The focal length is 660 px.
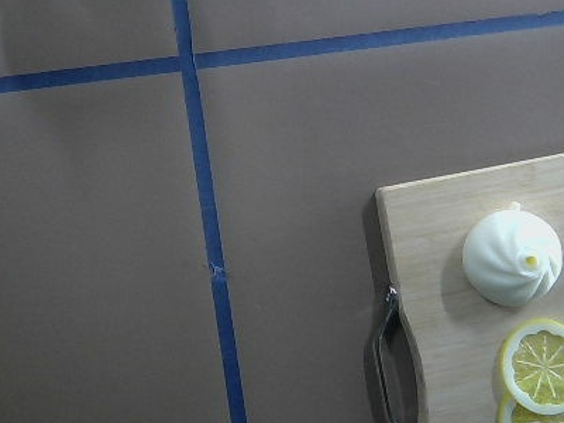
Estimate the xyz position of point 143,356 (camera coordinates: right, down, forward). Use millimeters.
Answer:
(-88, 92, 416)

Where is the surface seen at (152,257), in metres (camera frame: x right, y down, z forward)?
(-0.082, 0.029, 0.418)

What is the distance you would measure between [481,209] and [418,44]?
0.383 ft

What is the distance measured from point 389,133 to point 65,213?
21.5 cm

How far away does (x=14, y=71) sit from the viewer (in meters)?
0.414

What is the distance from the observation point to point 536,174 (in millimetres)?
428

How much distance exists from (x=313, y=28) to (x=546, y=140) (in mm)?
173

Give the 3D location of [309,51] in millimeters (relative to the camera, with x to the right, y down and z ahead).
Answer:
(18, -105, 431)

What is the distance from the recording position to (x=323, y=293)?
427mm

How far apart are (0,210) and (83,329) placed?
9.1 cm

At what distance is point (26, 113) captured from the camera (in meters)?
0.414

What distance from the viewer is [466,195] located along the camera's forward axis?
42.3 centimetres

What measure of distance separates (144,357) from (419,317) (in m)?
0.177

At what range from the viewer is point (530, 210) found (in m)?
0.426

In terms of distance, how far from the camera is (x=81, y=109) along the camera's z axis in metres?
0.417

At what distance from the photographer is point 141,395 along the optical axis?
0.416 meters

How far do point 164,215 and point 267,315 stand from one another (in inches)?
3.64

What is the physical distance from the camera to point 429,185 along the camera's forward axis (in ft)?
1.383
